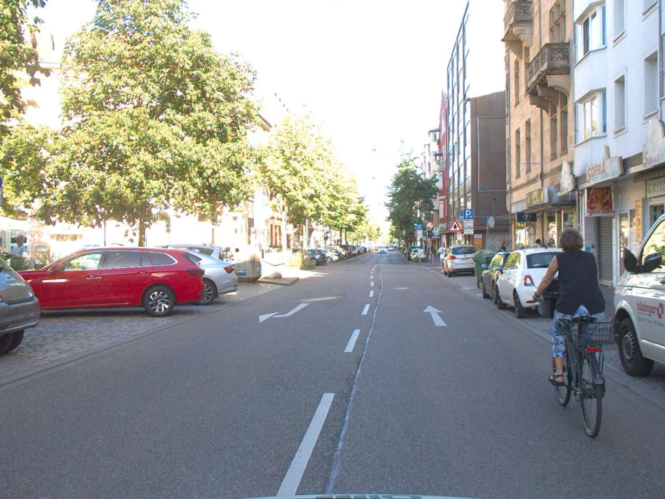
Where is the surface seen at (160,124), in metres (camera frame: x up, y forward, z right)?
(4.05, 22.71, -5.84)

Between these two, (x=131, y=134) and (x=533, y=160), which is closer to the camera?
(x=131, y=134)

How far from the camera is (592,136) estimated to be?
918 inches

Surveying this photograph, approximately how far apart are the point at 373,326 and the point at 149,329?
437cm

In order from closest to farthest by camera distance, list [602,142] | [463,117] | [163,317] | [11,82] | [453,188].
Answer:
[11,82]
[163,317]
[602,142]
[463,117]
[453,188]

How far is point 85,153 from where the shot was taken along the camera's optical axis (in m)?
22.2

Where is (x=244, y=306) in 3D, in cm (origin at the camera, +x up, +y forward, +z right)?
(-146, 1796, -235)

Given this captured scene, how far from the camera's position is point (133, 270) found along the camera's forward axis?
48.2 ft

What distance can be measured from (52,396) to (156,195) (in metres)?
16.7

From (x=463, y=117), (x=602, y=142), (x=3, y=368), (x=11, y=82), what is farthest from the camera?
(x=463, y=117)

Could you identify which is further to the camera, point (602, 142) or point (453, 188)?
point (453, 188)

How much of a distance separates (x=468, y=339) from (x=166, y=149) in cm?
1501

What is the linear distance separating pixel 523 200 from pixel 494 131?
25024mm

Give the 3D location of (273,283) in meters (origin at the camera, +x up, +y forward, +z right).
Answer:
(-1.40, 29.01, -2.57)

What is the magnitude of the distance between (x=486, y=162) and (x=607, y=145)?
137ft

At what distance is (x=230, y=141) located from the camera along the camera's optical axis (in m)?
26.6

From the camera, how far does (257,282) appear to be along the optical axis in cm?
2889

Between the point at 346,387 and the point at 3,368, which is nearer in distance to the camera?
the point at 346,387

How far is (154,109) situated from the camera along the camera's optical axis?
1034 inches

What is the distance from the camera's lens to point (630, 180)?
2079 centimetres

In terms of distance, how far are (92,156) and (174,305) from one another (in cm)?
986

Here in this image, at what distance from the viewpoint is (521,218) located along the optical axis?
3252 cm

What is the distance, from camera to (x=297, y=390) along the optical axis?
7256 mm
